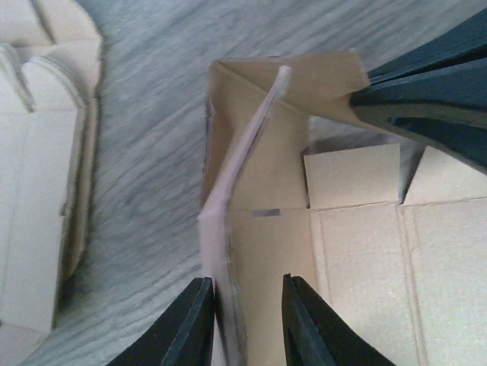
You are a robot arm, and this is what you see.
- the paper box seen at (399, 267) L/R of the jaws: Right.
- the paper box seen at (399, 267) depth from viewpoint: 19 centimeters.
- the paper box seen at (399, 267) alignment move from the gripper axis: Right 10 centimeters, down 6 centimeters.
